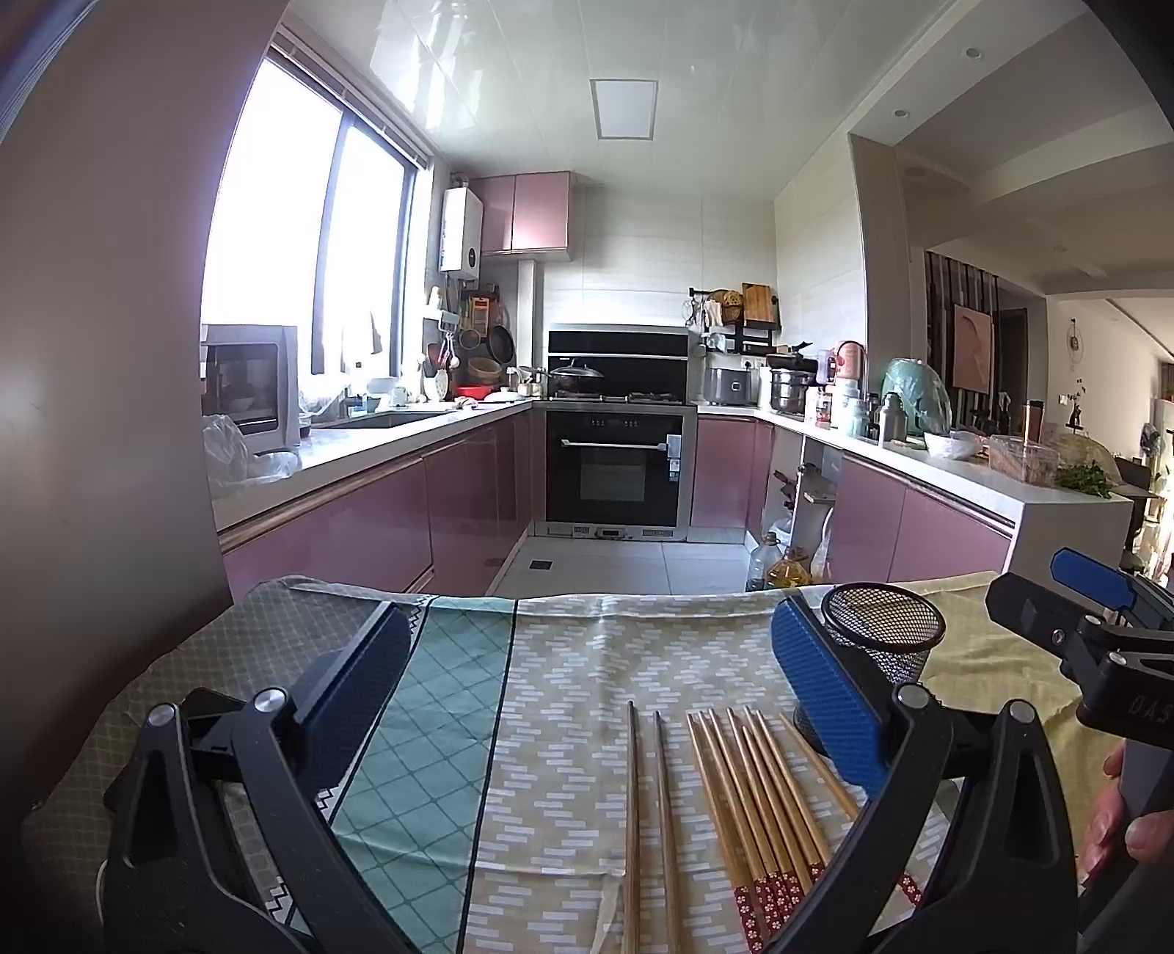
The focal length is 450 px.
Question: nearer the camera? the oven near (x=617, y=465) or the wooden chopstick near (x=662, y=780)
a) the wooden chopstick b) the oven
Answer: a

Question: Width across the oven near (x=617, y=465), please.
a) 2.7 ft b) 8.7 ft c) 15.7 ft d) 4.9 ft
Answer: a

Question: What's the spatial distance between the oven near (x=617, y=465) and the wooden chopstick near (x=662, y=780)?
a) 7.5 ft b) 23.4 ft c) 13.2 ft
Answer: a

